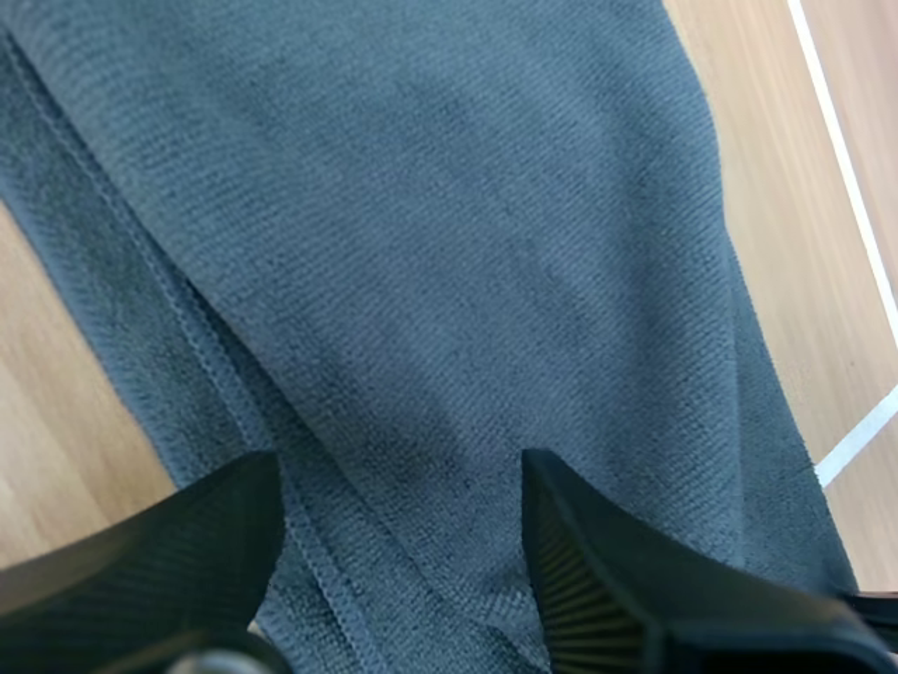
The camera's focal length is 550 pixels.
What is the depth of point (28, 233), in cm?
11.4
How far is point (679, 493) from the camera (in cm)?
14.9
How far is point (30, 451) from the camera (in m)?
0.112
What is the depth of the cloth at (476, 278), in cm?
15.2
